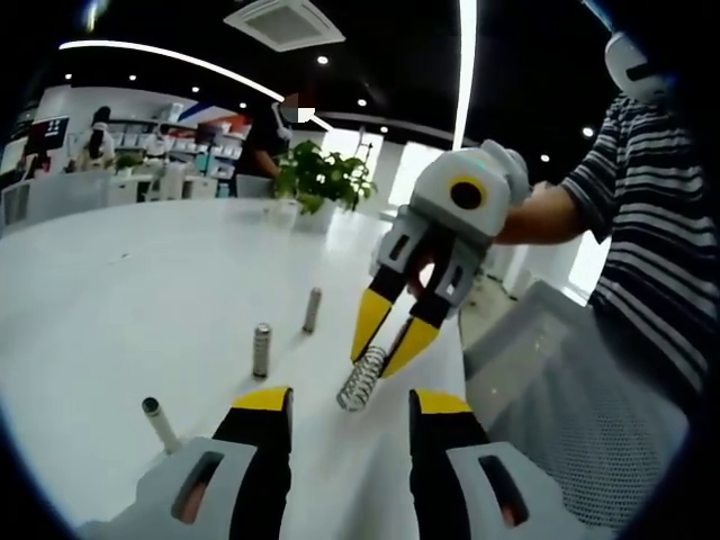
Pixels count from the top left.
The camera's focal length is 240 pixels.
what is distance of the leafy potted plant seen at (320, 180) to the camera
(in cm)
77.4cm
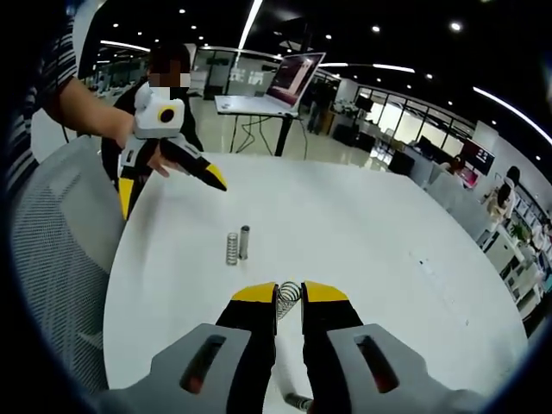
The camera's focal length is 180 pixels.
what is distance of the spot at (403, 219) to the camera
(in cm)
47.2cm
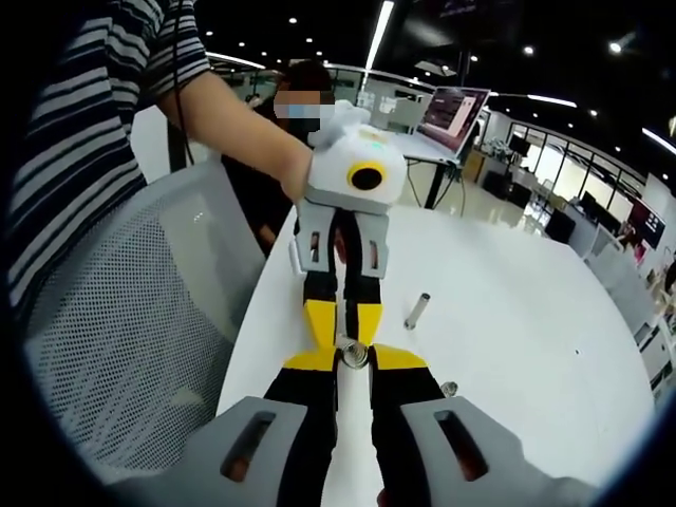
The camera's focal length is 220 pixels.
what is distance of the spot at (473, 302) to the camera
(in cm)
32.4cm
